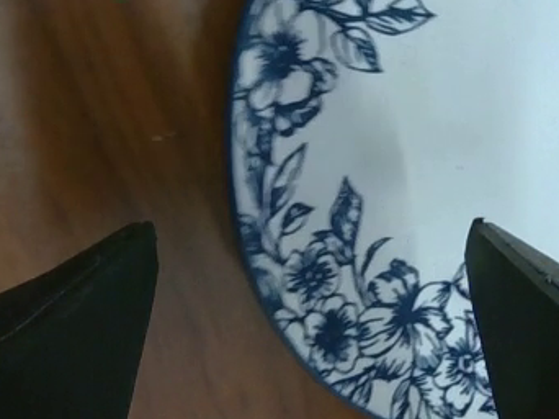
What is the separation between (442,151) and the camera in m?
0.177

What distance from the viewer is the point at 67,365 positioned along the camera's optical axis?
0.331 feet

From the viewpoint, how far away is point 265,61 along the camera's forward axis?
14.1cm

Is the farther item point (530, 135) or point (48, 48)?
point (530, 135)

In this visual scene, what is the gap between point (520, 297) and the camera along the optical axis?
0.357 ft

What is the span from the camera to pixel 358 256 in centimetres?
18.1

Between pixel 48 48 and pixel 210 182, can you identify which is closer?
pixel 48 48

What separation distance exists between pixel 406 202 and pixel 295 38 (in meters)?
0.061

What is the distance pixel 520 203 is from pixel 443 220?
0.086ft

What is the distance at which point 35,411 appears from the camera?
0.090m

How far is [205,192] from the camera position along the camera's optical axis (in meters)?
0.174

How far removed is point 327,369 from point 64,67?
10.3 centimetres

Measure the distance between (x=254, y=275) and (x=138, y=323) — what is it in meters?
0.031

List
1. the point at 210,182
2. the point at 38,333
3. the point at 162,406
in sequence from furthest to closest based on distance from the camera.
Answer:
the point at 162,406 > the point at 210,182 > the point at 38,333

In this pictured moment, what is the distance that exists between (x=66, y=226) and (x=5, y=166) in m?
0.021

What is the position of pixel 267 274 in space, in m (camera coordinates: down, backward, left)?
(0.016, -0.160, 0.003)

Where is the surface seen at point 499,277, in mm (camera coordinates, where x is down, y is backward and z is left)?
(13, -121, -42)

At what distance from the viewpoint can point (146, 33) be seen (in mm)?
153

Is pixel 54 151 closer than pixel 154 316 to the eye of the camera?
Yes

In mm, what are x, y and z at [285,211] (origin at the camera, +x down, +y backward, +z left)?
(0, -162, -2)

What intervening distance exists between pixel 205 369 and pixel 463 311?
0.266 ft

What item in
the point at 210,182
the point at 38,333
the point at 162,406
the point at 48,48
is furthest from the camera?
the point at 162,406

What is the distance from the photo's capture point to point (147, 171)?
0.168 meters
